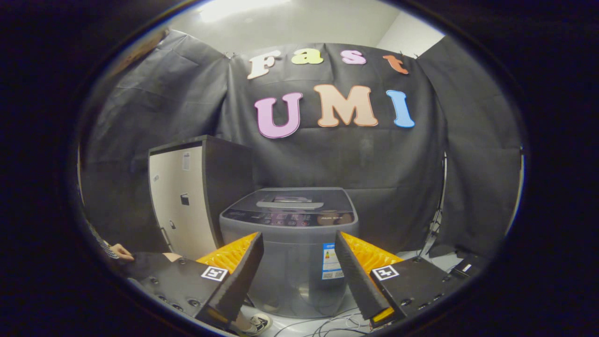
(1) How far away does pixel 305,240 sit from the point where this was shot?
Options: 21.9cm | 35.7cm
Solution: 35.7cm
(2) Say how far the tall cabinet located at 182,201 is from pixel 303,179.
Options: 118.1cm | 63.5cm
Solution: 63.5cm
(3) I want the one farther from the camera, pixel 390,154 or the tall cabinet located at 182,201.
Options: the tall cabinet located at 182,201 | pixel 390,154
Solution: pixel 390,154
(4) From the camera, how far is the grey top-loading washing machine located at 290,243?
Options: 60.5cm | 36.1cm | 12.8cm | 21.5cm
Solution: 36.1cm
